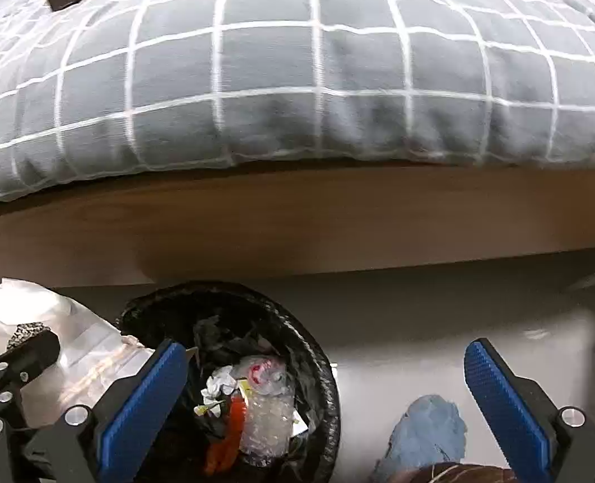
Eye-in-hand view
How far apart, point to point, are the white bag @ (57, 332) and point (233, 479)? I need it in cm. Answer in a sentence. Going straight from the white bag @ (57, 332) to point (233, 479) covers 34 cm.
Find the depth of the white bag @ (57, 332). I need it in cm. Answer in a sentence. In this image, the depth of the white bag @ (57, 332) is roughly 15 cm.
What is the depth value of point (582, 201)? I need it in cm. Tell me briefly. The camera sees point (582, 201) at a depth of 25 cm.
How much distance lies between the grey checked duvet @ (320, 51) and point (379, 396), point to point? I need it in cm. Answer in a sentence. In the real scene, the grey checked duvet @ (320, 51) and point (379, 396) are separated by 53 cm, point to point.
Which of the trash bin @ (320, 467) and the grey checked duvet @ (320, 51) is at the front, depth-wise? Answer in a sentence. The trash bin @ (320, 467) and the grey checked duvet @ (320, 51) differ in depth, and the closer of them is the grey checked duvet.
